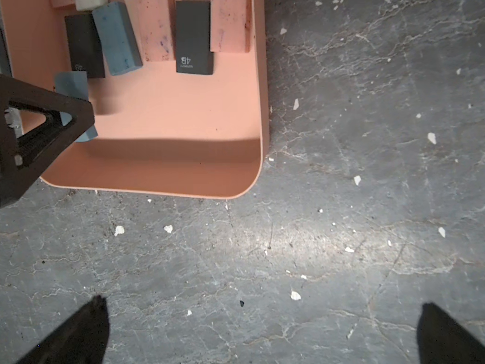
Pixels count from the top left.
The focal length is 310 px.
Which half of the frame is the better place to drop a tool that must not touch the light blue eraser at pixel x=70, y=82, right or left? Right
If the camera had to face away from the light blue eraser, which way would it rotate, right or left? Right
